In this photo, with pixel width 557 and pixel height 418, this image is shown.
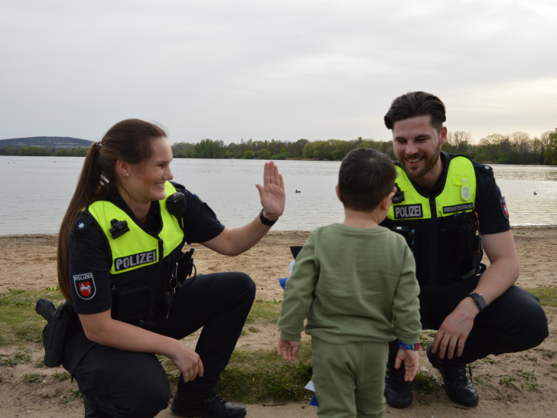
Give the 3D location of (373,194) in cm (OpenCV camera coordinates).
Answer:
(45, -7, 214)

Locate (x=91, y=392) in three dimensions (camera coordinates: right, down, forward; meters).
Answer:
(-0.99, 0.97, 2.41)

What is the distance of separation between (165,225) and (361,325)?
132 cm

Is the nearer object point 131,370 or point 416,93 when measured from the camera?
point 131,370

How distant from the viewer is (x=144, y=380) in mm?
2377

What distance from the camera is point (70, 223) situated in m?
2.47

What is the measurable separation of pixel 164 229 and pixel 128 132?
60cm

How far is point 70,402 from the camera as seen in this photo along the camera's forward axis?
9.77ft

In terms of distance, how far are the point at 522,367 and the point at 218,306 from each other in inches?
92.1

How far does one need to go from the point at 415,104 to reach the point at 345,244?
1.40 metres

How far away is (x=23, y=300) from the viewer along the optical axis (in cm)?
480

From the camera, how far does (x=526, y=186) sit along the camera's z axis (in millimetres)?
35906

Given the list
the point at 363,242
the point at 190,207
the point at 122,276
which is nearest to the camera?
the point at 363,242

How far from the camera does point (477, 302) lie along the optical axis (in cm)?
281

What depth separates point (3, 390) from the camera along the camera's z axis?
3.07m

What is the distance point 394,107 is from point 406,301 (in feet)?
5.07

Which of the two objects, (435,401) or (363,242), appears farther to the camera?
(435,401)

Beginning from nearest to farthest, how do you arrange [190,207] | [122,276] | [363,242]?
[363,242] < [122,276] < [190,207]

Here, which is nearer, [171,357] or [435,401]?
[171,357]

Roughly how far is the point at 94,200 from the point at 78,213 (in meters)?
0.11

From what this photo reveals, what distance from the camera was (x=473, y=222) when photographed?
314cm

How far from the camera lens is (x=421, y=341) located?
377 cm

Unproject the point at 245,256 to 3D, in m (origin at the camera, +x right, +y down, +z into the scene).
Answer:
(-0.67, 0.99, 9.44)
